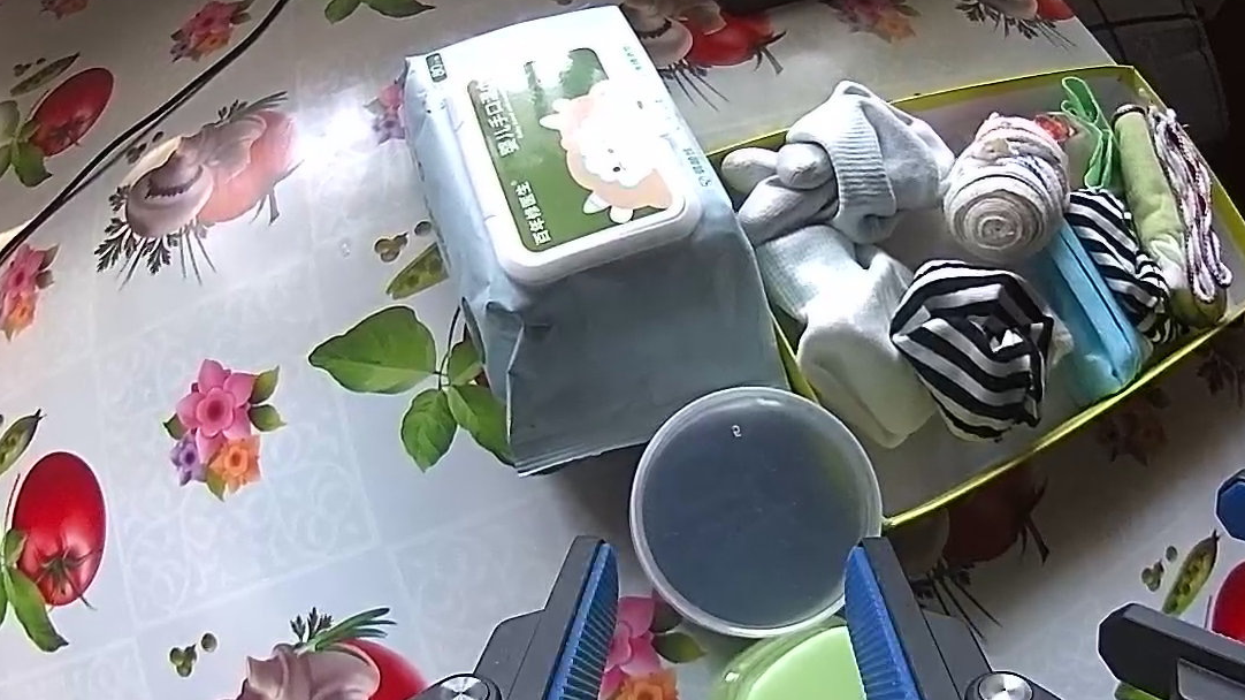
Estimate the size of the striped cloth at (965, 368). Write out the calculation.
Actual size ≈ 5.8 cm
Edges: (954, 433), (982, 268)
Apparent size = √((982 - 954)² + (433 - 268)²) = 167 px
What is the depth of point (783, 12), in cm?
34.8
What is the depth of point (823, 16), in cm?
35.1
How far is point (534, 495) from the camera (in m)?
0.242
